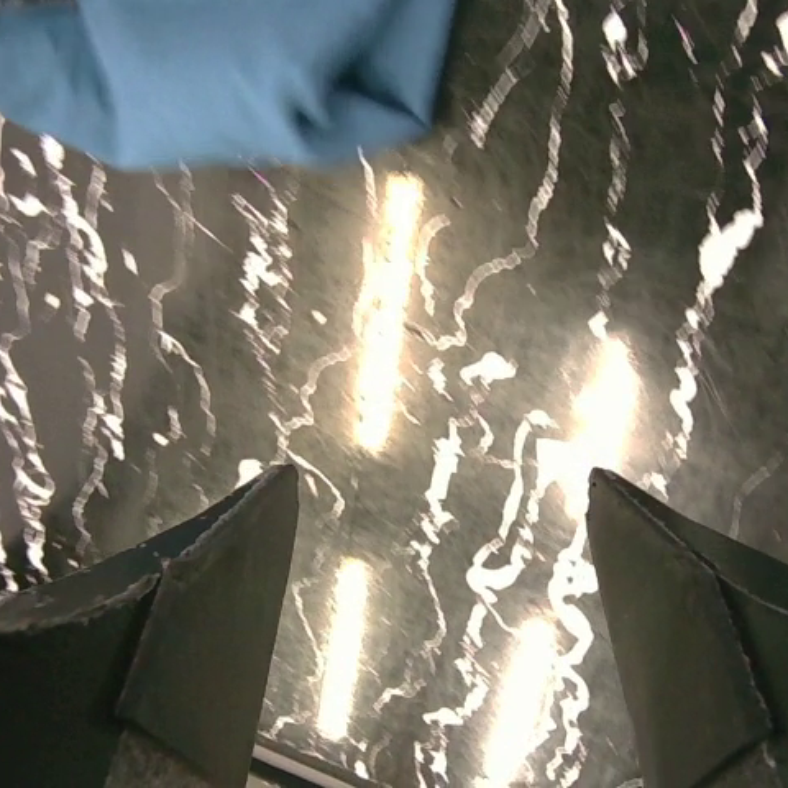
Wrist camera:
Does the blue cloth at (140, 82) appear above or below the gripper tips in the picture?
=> above
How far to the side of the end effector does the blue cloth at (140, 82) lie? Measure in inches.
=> left by 4.3
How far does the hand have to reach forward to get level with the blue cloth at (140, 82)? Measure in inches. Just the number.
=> 6.3
